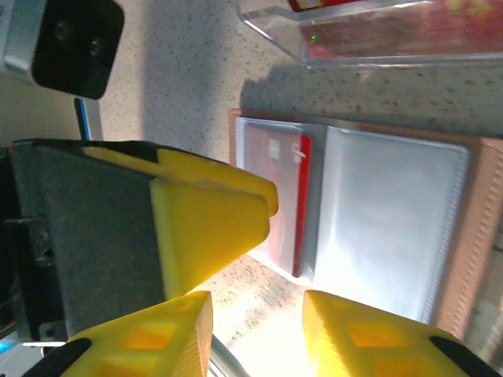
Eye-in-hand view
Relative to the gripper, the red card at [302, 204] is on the right.
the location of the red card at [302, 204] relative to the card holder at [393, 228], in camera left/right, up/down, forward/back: 1.3 inches left, 0.3 inches up and 1.4 inches forward
